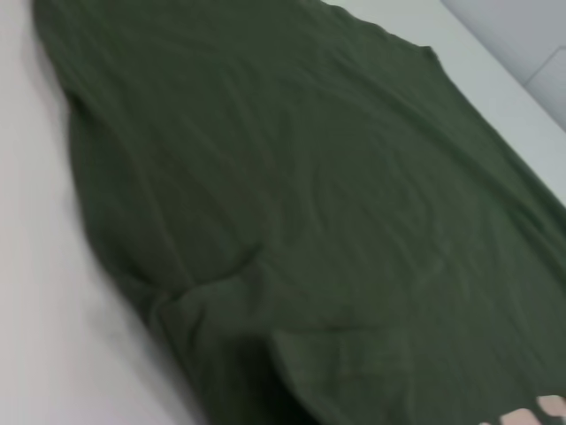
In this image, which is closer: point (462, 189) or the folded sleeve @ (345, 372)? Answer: folded sleeve @ (345, 372)
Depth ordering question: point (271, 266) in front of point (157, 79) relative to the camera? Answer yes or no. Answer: Yes
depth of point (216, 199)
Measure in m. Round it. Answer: 0.27
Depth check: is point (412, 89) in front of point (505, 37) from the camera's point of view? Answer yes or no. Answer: Yes
